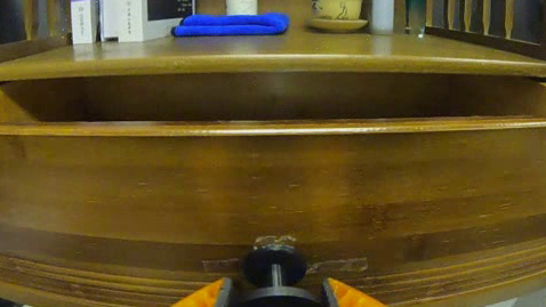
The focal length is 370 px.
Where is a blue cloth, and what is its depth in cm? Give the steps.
Location: (269, 23)
Edges: (178, 25), (288, 23)
Size in the image = sqrt((288 - 178)**2 + (25 - 23)**2) = 110 px
Real size ~ 13.4 cm
Depth = focal length * real size / size in the image = 370 * 13.4 / 110 = 45.1 cm
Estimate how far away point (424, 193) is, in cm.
14.3
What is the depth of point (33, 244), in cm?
14.5
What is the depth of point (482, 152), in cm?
13.8
